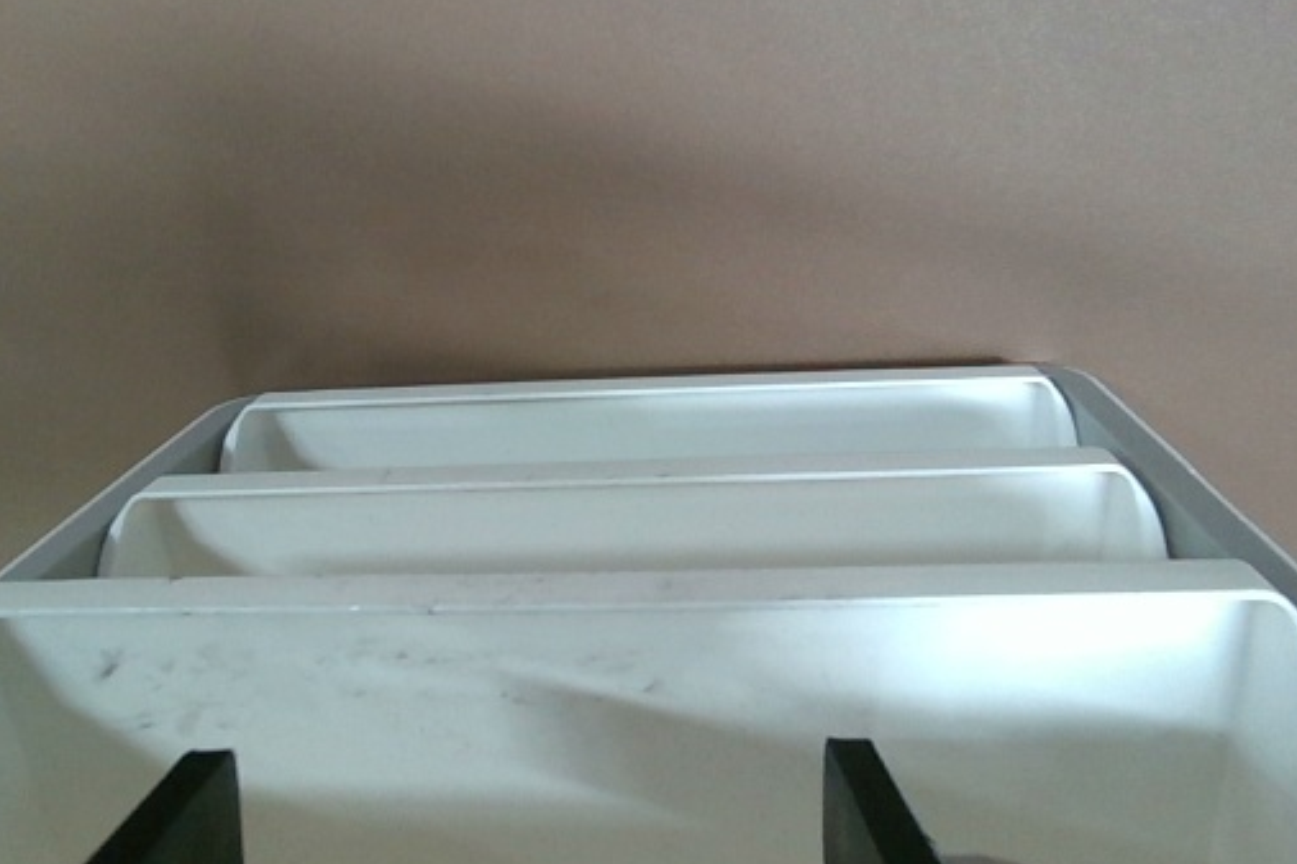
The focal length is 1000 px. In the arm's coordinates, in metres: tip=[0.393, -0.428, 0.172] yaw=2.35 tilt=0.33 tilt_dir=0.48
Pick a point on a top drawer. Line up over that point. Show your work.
Top drawer: pixel (593, 711)
Where the gripper would land: (558, 668)
Offset right in the image ≈ 0.007 m
Offset up in the image ≈ -0.008 m
Image right, in the arm's axes = (cos(yaw), sin(yaw)) = (cos(2.35), sin(2.35)) = (-0.703, 0.711)
Image up, in the arm's axes = (-sin(yaw), cos(yaw)) = (-0.711, -0.703)
Move = offset right · image right + offset up · image up = 0.007 · (-0.703, 0.711) + (-0.008) · (-0.711, -0.703) = (0.001, 0.011) m
Goal = tip + move = (0.393, -0.428) + (0.001, 0.011) = (0.394, -0.417) m
Length of the move = √(0.001² + 0.011²) = 0.011 m
Already lined up (within 0.02 m)? 0.011 < 0.02, so yes
